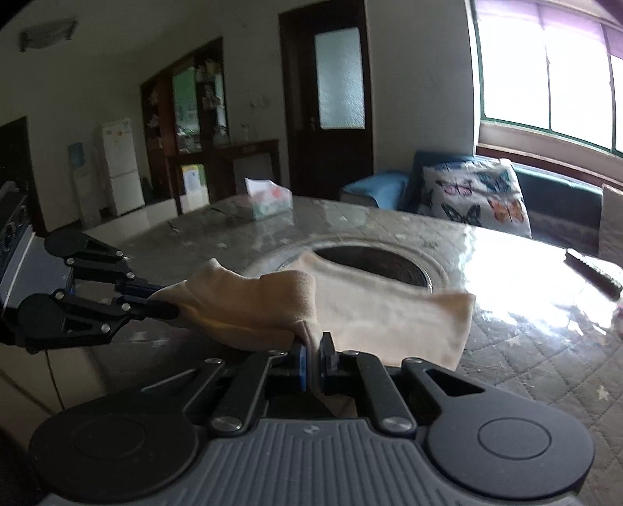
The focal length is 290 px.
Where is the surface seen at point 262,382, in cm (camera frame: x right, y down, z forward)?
(-1.4, 3.3, 7.9)

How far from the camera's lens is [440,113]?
1.65 m

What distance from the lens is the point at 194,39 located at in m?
2.56

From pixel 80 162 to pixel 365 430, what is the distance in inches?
198.89

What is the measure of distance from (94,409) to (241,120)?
315.0 cm

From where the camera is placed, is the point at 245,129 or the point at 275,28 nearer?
the point at 275,28

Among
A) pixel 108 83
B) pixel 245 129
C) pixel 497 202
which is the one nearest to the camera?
pixel 497 202

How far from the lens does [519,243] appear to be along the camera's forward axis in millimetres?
510

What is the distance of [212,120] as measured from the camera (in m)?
3.09

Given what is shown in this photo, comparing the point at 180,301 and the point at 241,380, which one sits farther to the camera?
the point at 180,301

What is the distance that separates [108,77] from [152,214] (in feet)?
8.47

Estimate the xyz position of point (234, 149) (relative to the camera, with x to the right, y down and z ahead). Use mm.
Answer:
(-668, -1042, 2272)

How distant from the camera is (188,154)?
2258 mm

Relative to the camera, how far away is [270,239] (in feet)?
1.90

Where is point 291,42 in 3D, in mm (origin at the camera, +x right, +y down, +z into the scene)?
(-188, -2128, 2064)

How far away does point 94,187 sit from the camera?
3.44 metres

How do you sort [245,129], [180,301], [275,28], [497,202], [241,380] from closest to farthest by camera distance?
[241,380] < [180,301] < [497,202] < [275,28] < [245,129]

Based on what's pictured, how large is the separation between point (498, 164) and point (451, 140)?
43.6cm

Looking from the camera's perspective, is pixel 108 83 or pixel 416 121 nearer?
pixel 416 121

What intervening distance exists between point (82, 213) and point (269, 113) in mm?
3358

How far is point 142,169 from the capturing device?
407.5 centimetres

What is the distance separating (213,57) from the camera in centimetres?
256.2

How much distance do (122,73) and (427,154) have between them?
15.575 ft
